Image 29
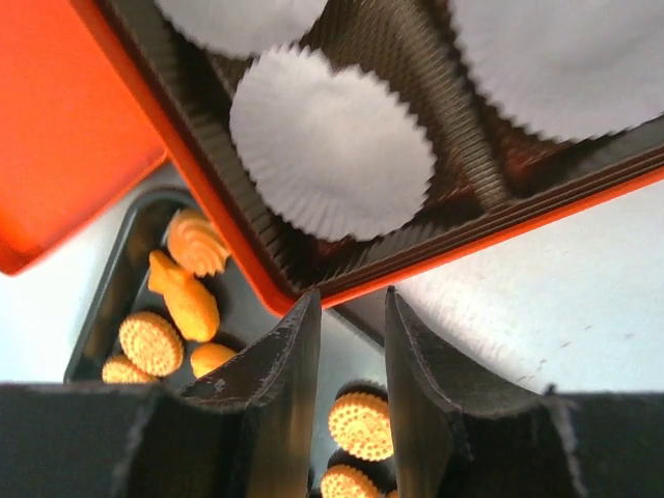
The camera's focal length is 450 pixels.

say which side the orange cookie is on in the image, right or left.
left

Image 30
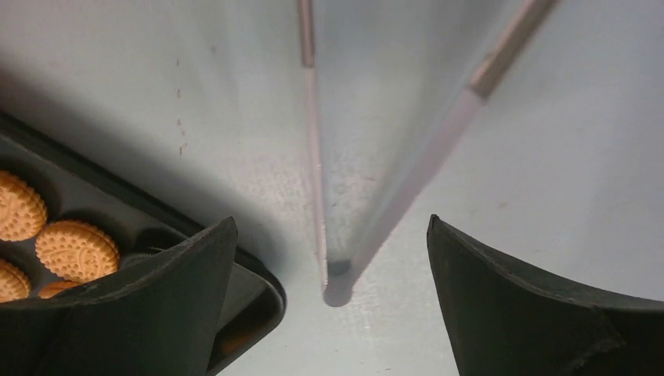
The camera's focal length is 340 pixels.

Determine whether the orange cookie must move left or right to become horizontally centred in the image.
right

